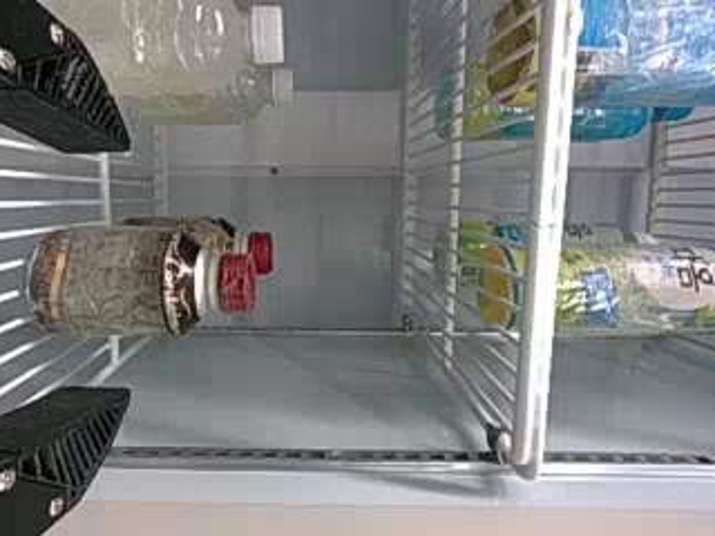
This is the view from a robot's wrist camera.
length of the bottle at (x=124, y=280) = 130 mm
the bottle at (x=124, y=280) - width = 62 mm
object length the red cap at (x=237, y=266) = 36 mm
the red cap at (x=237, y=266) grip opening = 22 mm
